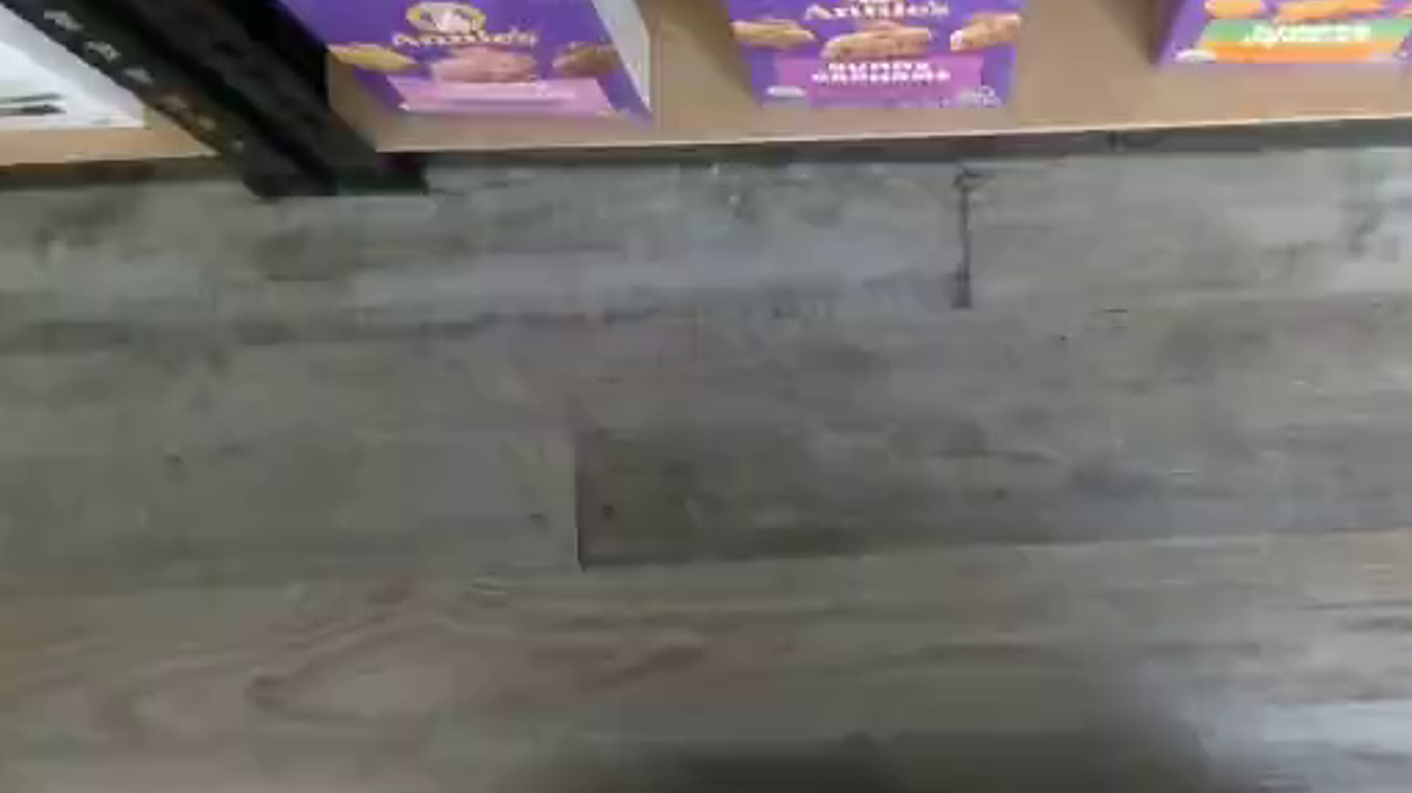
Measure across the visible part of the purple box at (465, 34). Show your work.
True size ≈ 16.8 cm
Edge pixels: (313, 34), (647, 34)
Size in pixels = 647 - 313 = 334 px
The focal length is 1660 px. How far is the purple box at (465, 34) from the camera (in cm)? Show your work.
Distance = focal length * true size / size in pixels = 1660 * 16.8 / 334 = 83.5 cm
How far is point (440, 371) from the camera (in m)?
0.997
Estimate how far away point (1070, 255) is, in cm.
98.8
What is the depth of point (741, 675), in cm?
99.1
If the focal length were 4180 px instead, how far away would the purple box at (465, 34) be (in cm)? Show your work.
Distance = focal length * true size / size in pixels = 4180 * 16.8 / 334 = 210.3 cm
